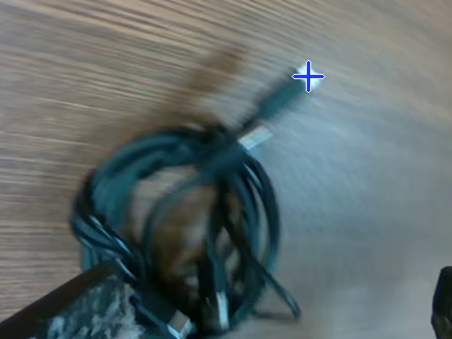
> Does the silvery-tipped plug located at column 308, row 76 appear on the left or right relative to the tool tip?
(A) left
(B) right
B
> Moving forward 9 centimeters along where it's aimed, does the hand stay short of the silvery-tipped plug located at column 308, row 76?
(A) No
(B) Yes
B
